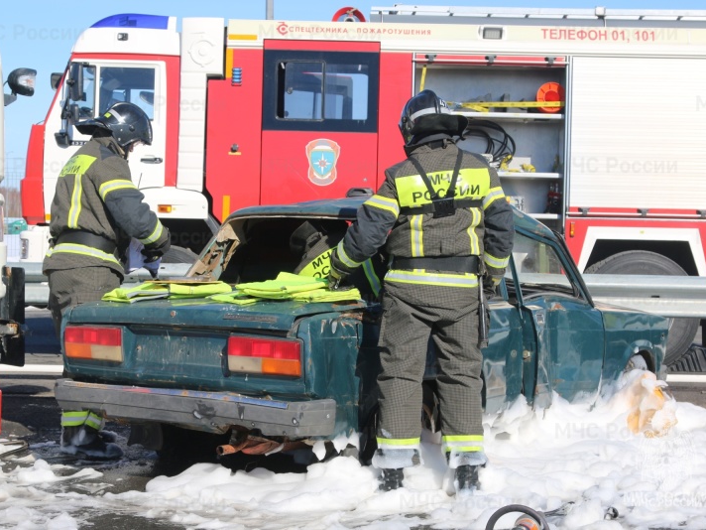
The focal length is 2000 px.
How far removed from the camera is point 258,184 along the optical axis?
20778 millimetres

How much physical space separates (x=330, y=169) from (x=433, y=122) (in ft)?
36.8

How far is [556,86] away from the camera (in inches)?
846

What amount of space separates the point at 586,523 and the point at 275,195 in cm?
1284

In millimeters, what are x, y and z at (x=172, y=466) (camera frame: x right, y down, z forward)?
(-976, 1089, 10777)

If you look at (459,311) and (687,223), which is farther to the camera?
(687,223)

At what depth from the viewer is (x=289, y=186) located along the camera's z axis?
20.8 m

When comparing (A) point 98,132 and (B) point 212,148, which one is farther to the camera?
(B) point 212,148

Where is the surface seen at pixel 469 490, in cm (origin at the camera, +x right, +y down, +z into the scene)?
(53, 103, 913)

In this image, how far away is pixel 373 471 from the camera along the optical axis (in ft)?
30.9

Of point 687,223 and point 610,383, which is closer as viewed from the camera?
point 610,383

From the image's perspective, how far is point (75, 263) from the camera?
36.9 feet

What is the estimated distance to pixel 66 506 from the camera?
29.4ft

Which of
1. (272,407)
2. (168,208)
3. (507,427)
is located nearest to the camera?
(272,407)

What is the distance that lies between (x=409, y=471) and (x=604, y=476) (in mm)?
958

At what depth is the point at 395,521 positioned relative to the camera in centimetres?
834

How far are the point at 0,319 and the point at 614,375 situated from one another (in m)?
3.83

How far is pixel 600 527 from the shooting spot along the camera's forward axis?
8051 mm

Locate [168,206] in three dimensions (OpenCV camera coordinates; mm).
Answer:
(-1887, -592, 20383)

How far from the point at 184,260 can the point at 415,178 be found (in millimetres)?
11195

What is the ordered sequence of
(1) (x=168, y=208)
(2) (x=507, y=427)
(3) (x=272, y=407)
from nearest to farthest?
(3) (x=272, y=407)
(2) (x=507, y=427)
(1) (x=168, y=208)

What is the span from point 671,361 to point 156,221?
33.5 ft

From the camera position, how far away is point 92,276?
444 inches
